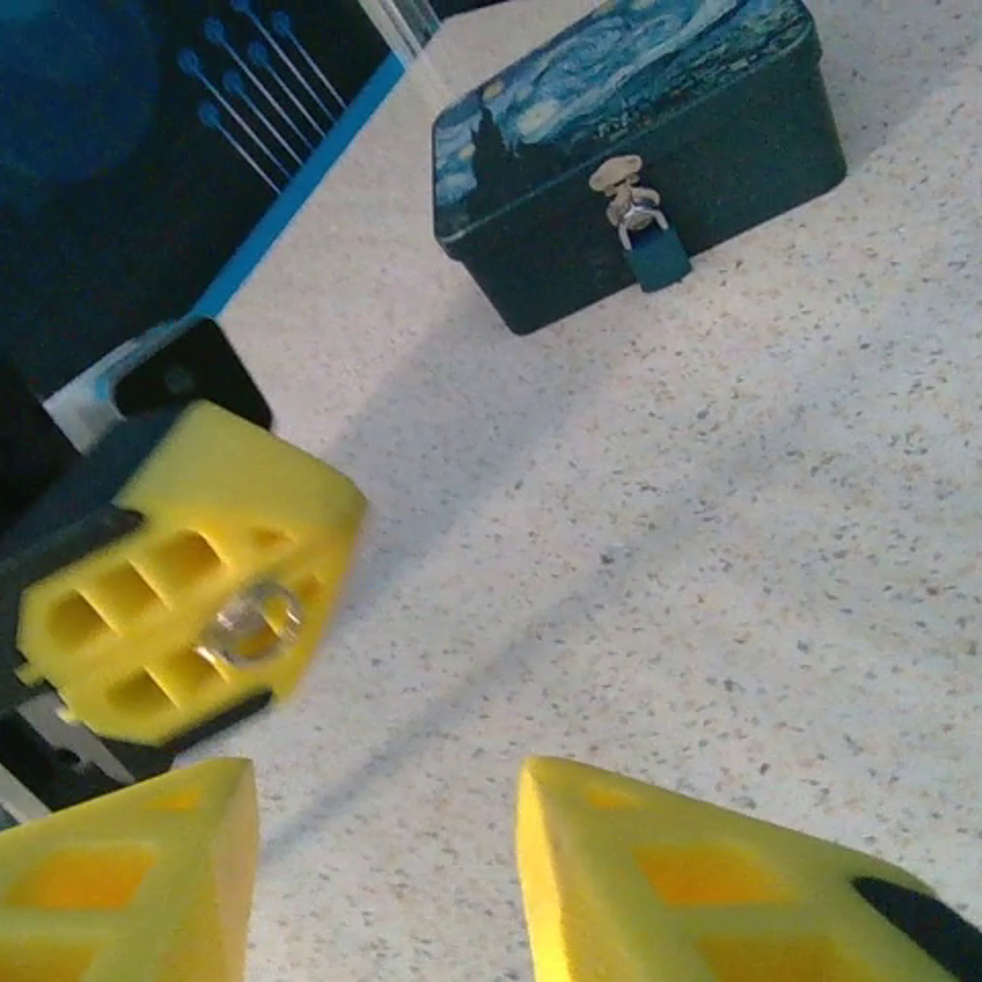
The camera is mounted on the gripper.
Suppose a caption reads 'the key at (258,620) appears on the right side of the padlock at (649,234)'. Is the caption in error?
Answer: yes
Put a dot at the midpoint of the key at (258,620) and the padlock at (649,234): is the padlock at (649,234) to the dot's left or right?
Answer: right
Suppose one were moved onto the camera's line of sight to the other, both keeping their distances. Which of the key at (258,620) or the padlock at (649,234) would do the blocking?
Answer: the key
